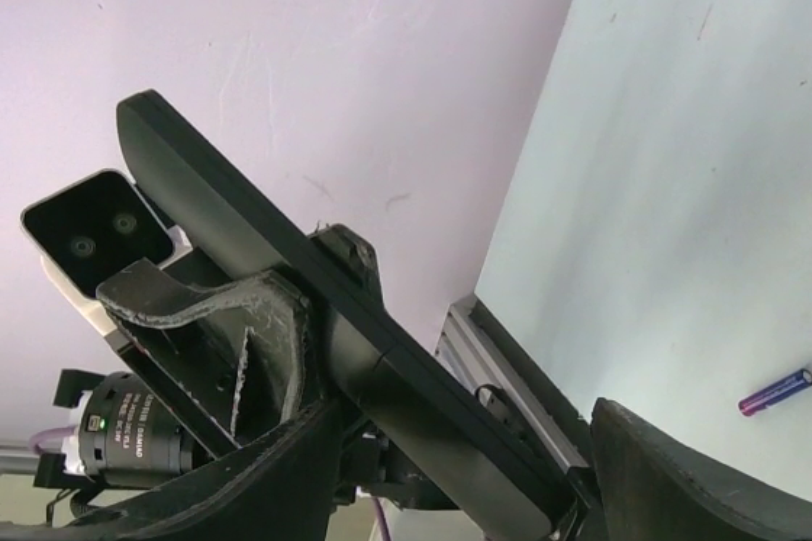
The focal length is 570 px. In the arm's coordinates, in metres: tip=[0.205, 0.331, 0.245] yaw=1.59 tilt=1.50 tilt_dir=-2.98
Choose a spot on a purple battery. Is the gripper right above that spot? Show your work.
Purple battery: pixel (798, 382)
Spot straight below the gripper: (465, 410)
Gap right in the picture ≈ -0.046 m (as if seen from straight overhead; perspective puts the point's pixel right of the landing spot)
Gap up in the picture ≈ 0.072 m
Picture right, in the arm's axes = (cos(yaw), sin(yaw)) = (cos(1.59), sin(1.59)) = (-0.019, 1.000)
Picture up, in the arm's axes = (-sin(yaw), cos(yaw)) = (-1.000, -0.019)
Move = gap right × picture right + gap up × picture up = -0.046 × (-0.019, 1.000) + 0.072 × (-1.000, -0.019) = (-0.071, -0.047) m
Goal = tip + move = (0.205, 0.331) + (-0.071, -0.047) = (0.134, 0.284) m
Distance to move = √((-0.071)² + (-0.047)²) = 0.085 m
Lined up (within 0.02 m)? 0.085 ≥ 0.02, so no
